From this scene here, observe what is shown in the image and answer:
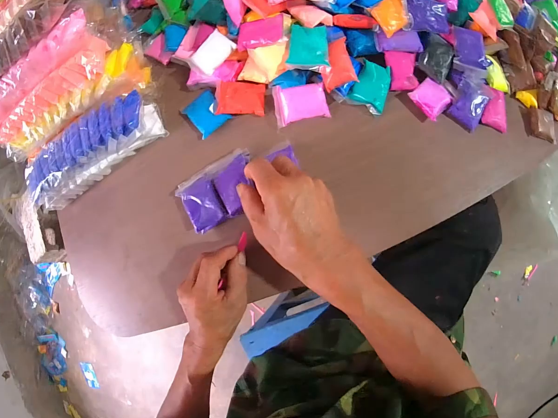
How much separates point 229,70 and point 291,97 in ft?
0.34

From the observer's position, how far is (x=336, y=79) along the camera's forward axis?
32.0 centimetres

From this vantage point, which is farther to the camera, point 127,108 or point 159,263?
point 159,263

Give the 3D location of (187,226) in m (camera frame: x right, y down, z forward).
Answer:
(-0.127, 0.025, 0.382)

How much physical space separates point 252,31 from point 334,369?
463 mm

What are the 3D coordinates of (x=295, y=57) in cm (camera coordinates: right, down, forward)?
(2.2, -18.1, 30.6)

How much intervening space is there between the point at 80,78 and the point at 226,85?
0.674 feet

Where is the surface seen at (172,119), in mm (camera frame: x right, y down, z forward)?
(-160, -137, 396)

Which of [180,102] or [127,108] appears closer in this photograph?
[127,108]

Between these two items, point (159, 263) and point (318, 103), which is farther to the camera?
point (159, 263)

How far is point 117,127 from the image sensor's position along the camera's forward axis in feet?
1.08

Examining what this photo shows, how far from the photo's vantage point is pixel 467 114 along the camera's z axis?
0.31 m

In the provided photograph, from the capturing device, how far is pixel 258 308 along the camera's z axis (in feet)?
3.35

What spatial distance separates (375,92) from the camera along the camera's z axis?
1.076 feet

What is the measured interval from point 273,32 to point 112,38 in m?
0.23

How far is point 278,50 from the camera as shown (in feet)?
1.04

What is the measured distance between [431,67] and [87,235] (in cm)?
59.9

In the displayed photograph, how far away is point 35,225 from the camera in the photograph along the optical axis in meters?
1.00

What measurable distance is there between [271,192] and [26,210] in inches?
60.08

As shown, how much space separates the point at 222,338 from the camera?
321mm

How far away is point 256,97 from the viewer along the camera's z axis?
1.196ft
